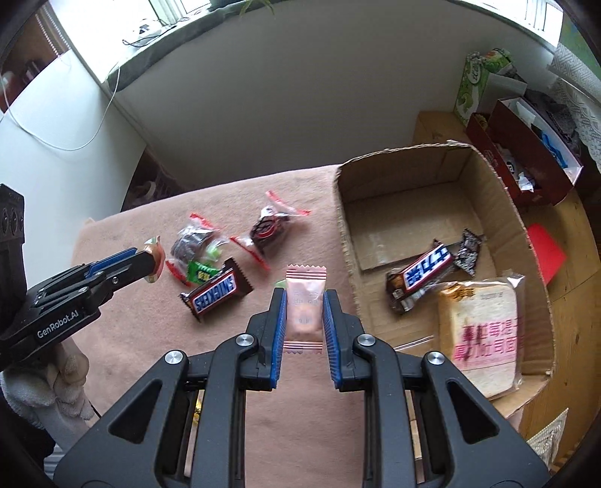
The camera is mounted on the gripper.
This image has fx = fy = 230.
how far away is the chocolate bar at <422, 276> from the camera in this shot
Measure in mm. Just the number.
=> 187
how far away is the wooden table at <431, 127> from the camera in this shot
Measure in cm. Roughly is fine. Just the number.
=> 60
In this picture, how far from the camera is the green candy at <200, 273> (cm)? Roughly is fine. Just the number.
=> 24
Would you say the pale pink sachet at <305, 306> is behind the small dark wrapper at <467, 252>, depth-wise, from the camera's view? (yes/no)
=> no
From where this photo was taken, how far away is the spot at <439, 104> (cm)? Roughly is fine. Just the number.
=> 59
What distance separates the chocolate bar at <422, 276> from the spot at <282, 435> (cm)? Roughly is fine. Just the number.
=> 21
